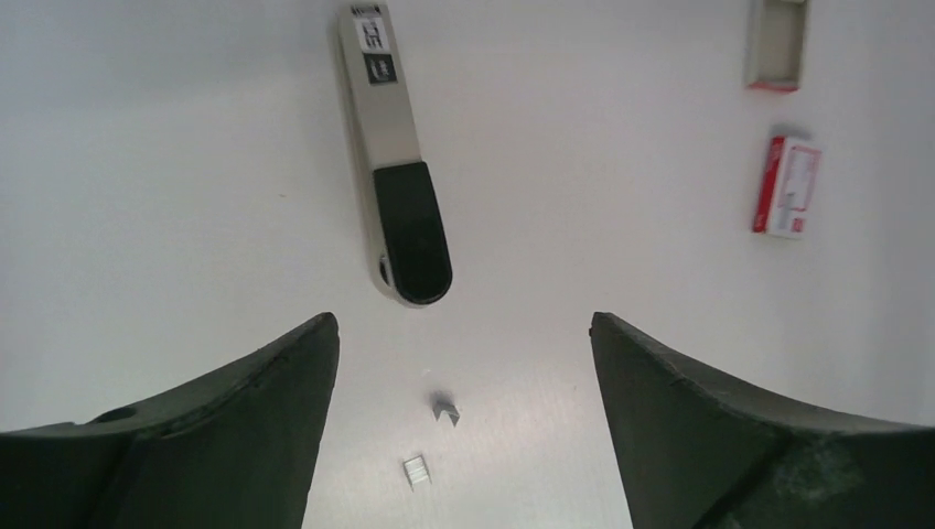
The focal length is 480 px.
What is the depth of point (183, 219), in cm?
24.4
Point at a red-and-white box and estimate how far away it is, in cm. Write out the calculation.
Location: (793, 159)
Edge pixels: (778, 234), (797, 139)
Apparent span = sqrt((797 - 778)**2 + (234 - 139)**2) = 97 px
True span ~ 6.7 cm
Depth = focal length * true span / apparent span = 480 * 6.7 / 97 = 33.2 cm
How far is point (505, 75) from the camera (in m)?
0.279
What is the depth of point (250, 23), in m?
0.239
